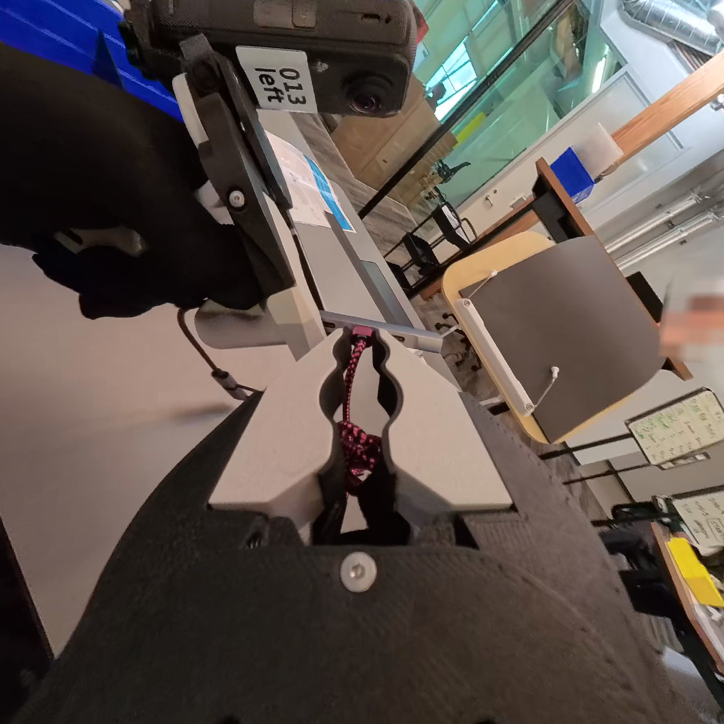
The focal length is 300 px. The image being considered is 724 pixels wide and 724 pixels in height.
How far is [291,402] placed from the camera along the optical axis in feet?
0.293

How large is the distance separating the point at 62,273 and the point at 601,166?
6.205ft

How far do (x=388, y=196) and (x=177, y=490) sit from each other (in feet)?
14.510

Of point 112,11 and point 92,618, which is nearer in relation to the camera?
point 92,618

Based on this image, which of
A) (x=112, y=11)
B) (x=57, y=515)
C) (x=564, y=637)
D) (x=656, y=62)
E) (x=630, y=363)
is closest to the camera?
(x=564, y=637)

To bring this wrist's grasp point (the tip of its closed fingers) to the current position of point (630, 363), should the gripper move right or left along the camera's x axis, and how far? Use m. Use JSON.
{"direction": "right", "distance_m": 0.466}

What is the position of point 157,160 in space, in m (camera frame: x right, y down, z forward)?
(-0.079, -0.078, 0.118)

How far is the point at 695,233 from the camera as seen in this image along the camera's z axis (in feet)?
10.797

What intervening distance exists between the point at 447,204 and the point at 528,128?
2684mm

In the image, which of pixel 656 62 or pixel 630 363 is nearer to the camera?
pixel 630 363

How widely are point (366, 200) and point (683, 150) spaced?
2.963 m

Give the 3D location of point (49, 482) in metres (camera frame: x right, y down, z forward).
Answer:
(-0.206, 0.079, 0.200)

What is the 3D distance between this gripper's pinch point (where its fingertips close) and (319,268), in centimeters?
45.5

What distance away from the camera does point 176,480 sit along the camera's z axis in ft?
0.221

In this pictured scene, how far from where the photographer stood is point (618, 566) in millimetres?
3101

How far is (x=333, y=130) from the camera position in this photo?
10.720ft

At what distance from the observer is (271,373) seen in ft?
1.221

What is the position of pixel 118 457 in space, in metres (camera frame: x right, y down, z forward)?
(-0.185, 0.073, 0.231)

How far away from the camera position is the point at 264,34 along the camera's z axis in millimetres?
125

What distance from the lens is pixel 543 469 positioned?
7.1cm

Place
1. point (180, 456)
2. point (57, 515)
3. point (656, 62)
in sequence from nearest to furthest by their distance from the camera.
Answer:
point (57, 515) → point (180, 456) → point (656, 62)

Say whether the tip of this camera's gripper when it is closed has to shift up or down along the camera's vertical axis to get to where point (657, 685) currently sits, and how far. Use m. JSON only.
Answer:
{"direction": "down", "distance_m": 0.059}

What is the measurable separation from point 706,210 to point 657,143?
3.055 ft

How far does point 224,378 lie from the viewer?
31.2cm

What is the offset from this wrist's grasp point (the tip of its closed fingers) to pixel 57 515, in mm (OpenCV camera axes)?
(-196, 114, 43)

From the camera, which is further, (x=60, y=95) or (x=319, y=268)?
(x=319, y=268)

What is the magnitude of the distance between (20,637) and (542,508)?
27.7 centimetres
